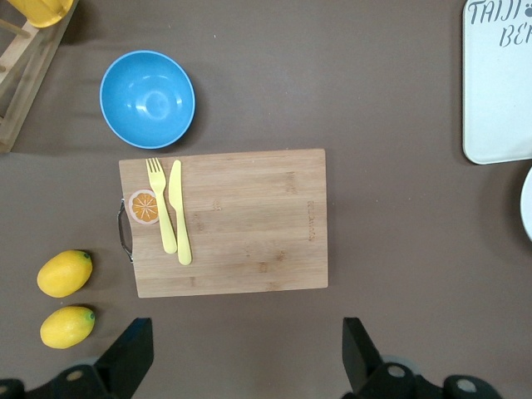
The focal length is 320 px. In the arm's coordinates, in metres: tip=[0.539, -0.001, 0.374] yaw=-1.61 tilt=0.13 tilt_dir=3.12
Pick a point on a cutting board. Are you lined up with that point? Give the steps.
Cutting board: at (255, 205)
Going straight down, the gripper lands at: (261, 192)
Offset right in the image ≈ -0.009 m
Offset up in the image ≈ -0.021 m
Image right, in the arm's axes = (cos(yaw), sin(yaw)) = (cos(-1.61), sin(-1.61)) = (-0.039, -0.999)
Image up, in the arm's axes = (-sin(yaw), cos(yaw)) = (0.999, -0.039)
Move = offset right × image right + offset up × image up = -0.009 × (-0.039, -0.999) + (-0.021) × (0.999, -0.039) = (-0.021, 0.010) m
New position = tip + move = (0.539, -0.001) + (-0.021, 0.010) = (0.518, 0.009) m
Distance to move = √((-0.021)² + 0.010²) = 0.023 m
Lined up (within 0.02 m)? 0.023 ≥ 0.02, so no
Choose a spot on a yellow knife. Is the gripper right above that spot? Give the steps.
Yellow knife: at (174, 184)
Going straight down, the gripper lands at: (261, 192)
Offset right in the image ≈ -0.137 m
Offset up in the image ≈ 0.016 m
Image right, in the arm's axes = (cos(yaw), sin(yaw)) = (cos(-1.61), sin(-1.61)) = (-0.039, -0.999)
Image up, in the arm's axes = (-sin(yaw), cos(yaw)) = (0.999, -0.039)
Move = offset right × image right + offset up × image up = -0.137 × (-0.039, -0.999) + 0.016 × (0.999, -0.039) = (0.021, 0.136) m
New position = tip + move = (0.539, -0.001) + (0.021, 0.136) = (0.560, 0.135) m
Distance to move = √(0.021² + 0.136²) = 0.138 m
Lined up (within 0.02 m)? 0.138 ≥ 0.02, so no
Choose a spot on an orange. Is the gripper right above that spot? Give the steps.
Orange: at (143, 204)
Going straight down, the gripper lands at: (261, 192)
Offset right in the image ≈ -0.190 m
Offset up in the image ≈ -0.013 m
Image right, in the arm's axes = (cos(yaw), sin(yaw)) = (cos(-1.61), sin(-1.61)) = (-0.039, -0.999)
Image up, in the arm's axes = (-sin(yaw), cos(yaw)) = (0.999, -0.039)
Move = offset right × image right + offset up × image up = -0.190 × (-0.039, -0.999) + (-0.013) × (0.999, -0.039) = (-0.006, 0.190) m
New position = tip + move = (0.539, -0.001) + (-0.006, 0.190) = (0.533, 0.189) m
Distance to move = √((-0.006)² + 0.190²) = 0.190 m
Lined up (within 0.02 m)? 0.190 ≥ 0.02, so no
